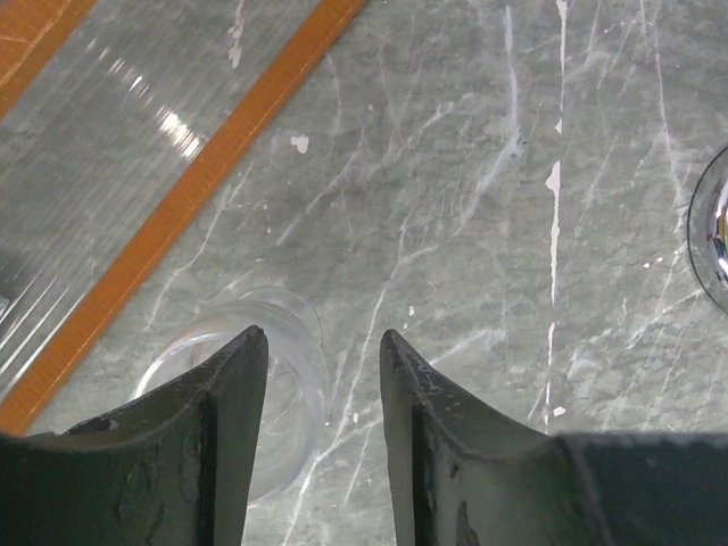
**What's the camera's distance to pixel (469,416), in inches?**
About 3 inches.

**From where this photo was taken, how far away is pixel (708,267), in inches?**
About 14 inches.

**Between pixel (513,198) and pixel (636,257), how far is it, in inches?**
About 4 inches.

**Give an estimate of the distance between pixel (620,48) and pixel (469,416). [inches]**
About 14 inches.

**i need the depth for pixel (513,198)
[inches]**
About 14 inches.

**What's the camera depth reading for pixel (620,48), in inches?**
About 14 inches.

**Looking at this photo, what's the depth of pixel (636,257), in inches?**
About 14 inches.

